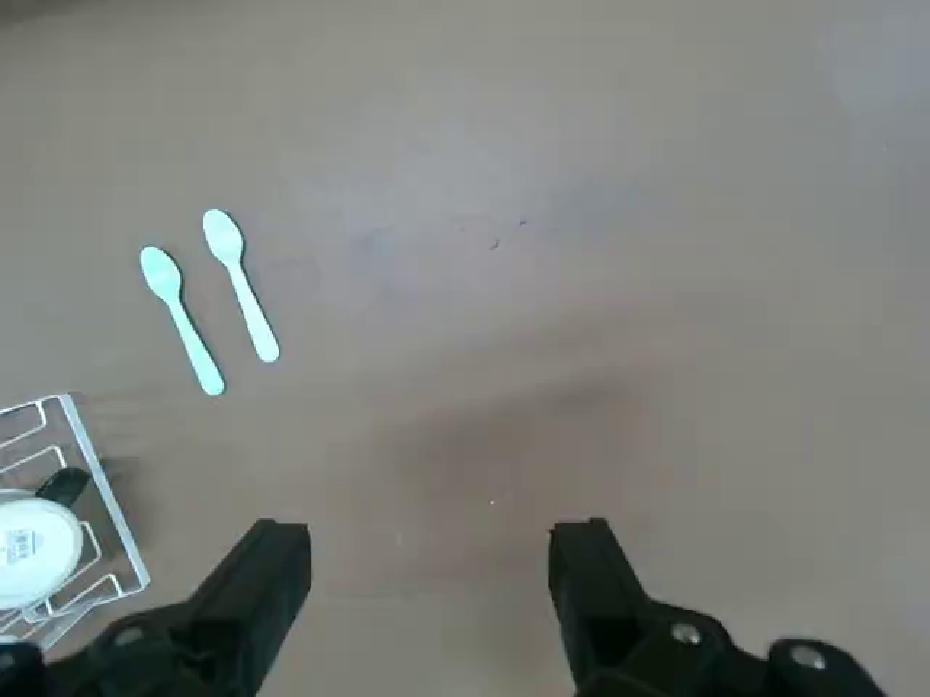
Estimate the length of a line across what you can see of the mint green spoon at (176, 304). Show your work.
Actual span ≈ 16.0 cm
Opposite edges: (148, 247), (221, 393)
Apparent span = sqrt((221 - 148)^2 + (393 - 247)^2) = 163 px
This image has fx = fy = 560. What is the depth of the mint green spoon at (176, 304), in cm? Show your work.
Distance = focal length * actual span / apparent span = 560 * 16.0 / 163 = 55.0 cm
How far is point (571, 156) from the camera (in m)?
0.55
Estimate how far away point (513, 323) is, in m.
0.58
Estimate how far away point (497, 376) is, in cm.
58.4
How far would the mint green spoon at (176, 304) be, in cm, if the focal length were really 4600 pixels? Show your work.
Distance = focal length * actual span / apparent span = 4600 * 16.0 / 163 = 451.5 cm
